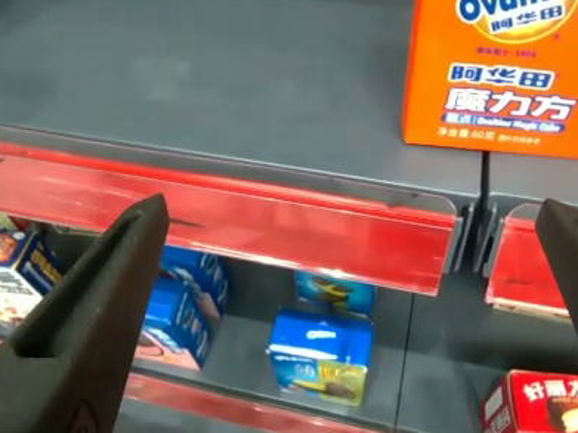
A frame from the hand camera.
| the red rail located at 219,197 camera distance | 23 cm |
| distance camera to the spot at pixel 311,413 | 56 cm |
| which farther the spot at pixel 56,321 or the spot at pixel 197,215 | the spot at pixel 197,215 |
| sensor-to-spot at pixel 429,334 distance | 60 cm |
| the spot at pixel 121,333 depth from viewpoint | 9 cm |
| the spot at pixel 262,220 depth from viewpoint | 23 cm |
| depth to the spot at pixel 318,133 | 24 cm |
